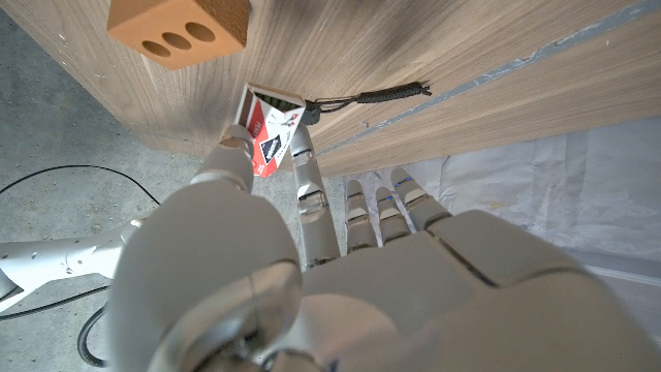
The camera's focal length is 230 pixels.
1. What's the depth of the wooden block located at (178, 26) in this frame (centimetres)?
17.0 cm
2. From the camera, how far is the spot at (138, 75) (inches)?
12.6 in
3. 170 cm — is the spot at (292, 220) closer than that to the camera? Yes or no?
Yes
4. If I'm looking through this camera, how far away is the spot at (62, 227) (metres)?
0.694 m
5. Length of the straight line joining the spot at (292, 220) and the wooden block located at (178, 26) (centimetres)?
87.7 cm
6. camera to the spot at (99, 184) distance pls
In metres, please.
0.738 m
